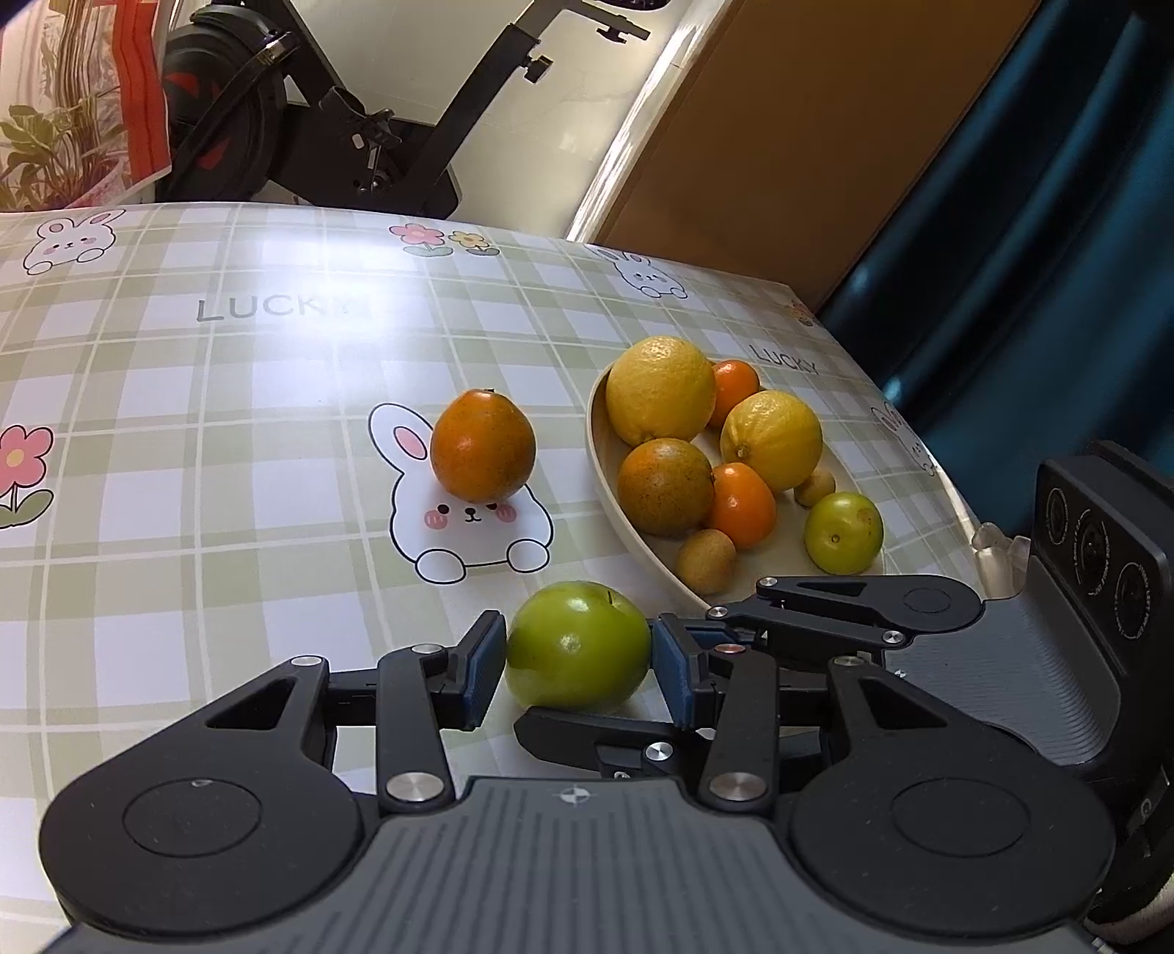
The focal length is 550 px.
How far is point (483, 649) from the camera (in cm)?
12.4
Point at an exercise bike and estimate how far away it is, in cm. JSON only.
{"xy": [352, 110], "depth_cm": 59.2}
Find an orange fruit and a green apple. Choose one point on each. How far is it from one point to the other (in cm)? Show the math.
Orange fruit: at (482, 444), depth: about 20.0 cm
Green apple: at (579, 645), depth: about 14.6 cm
Difference across the image: about 6.9 cm
Depth difference = 20.0 - 14.6 = 5.4 cm
Straight-line distance = sqrt(difference across the image^2 + depth difference^2) = sqrt(6.9^2 + 5.4^2) = 8.8 cm
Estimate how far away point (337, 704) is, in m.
0.09
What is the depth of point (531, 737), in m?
0.15
